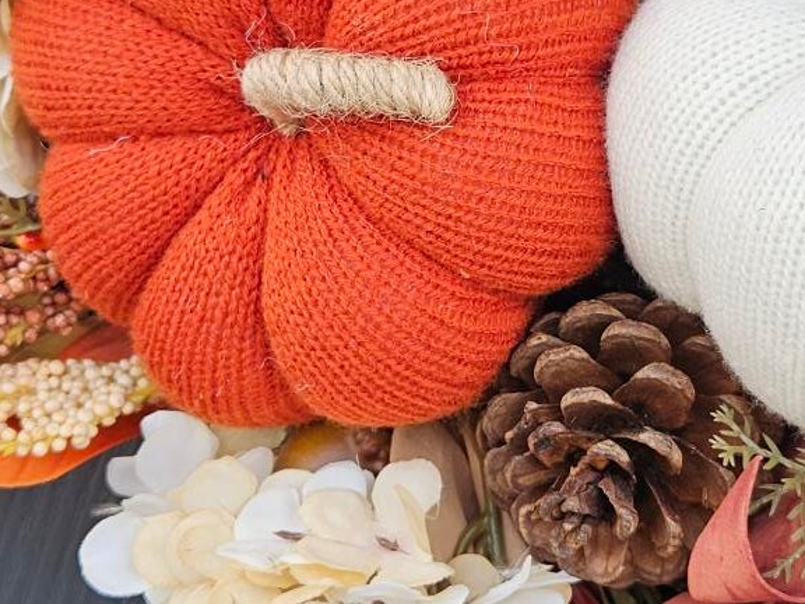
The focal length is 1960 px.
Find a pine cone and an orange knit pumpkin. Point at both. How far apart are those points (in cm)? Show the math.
Pine cone: pixel (610, 436), depth: about 39.0 cm
Orange knit pumpkin: pixel (322, 193), depth: about 38.0 cm
Offset across the image: about 7.4 cm
Depth offset = 39.0 - 38.0 = 1.0 cm
Distance = sqrt(offset across the image^2 + depth offset^2) = sqrt(7.4^2 + 1.0^2) = 7.5 cm
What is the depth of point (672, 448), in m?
0.386
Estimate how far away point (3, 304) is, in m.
0.449
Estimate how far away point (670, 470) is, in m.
0.392
